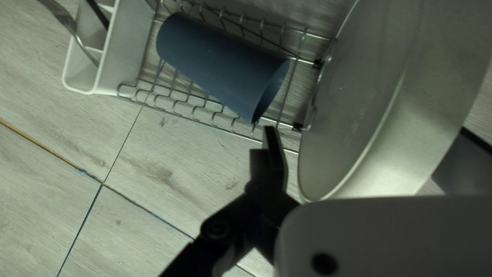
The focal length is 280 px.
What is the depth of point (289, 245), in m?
0.073
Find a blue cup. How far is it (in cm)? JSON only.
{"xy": [238, 71], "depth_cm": 29.5}
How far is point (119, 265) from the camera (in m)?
0.434
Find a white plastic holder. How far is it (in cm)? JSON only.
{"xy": [116, 45], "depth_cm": 32.7}
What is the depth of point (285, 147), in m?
0.384
